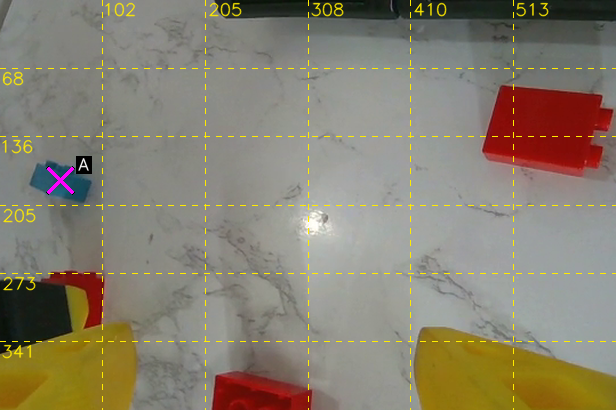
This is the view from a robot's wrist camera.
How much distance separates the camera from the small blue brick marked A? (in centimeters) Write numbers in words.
thirty-five centimetres

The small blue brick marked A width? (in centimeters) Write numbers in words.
three centimetres

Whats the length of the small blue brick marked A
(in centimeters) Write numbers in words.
four centimetres

